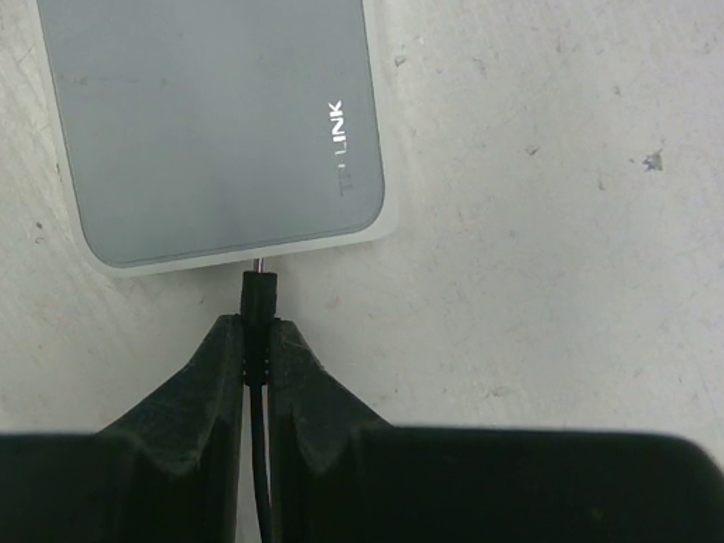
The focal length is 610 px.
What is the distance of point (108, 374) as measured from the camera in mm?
148

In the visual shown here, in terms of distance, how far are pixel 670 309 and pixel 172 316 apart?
0.129 m

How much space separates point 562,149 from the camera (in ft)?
0.522

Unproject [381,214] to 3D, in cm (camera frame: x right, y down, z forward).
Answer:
(0.4, -1.2, 13.2)

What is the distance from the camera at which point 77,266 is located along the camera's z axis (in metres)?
0.142

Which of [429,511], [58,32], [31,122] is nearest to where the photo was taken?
[429,511]

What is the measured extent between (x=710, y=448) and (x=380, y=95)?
13.5 cm

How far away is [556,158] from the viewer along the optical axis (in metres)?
0.159

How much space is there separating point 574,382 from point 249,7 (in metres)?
0.125

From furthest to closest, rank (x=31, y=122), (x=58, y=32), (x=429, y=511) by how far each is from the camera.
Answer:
(x=31, y=122)
(x=58, y=32)
(x=429, y=511)

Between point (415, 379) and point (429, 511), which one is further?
point (415, 379)

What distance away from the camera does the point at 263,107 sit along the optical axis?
0.122 m

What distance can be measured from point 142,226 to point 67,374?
5.2 cm

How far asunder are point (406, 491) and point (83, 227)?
0.109m

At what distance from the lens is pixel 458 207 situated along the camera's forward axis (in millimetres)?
157

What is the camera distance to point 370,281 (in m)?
0.156

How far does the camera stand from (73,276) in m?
0.143

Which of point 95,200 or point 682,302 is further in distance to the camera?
point 682,302

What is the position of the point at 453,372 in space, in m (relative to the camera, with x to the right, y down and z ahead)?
(0.023, 0.026, 0.164)

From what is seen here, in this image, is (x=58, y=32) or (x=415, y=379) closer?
(x=58, y=32)

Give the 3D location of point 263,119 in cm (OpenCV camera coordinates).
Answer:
(-2.0, -3.1, 12.2)

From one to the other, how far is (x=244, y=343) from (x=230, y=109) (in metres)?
0.052

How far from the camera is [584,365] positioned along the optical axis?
17.1 cm
